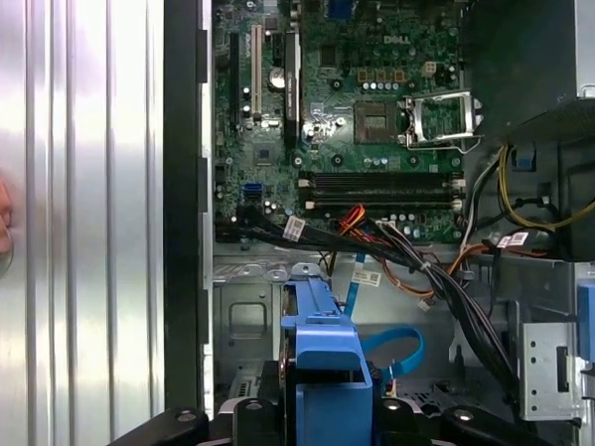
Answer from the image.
Locate a bright blue carrier with one point. Answer 'n/a' if you can't see it. (324, 348)
Can you tell how far the spot at (352, 139) is from the camera, in mm? Around 391 mm.
Please tell me the depth of the spot at (217, 387) as seen from the camera. In mm, please. Around 383 mm.
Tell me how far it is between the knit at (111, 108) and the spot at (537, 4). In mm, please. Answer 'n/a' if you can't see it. n/a
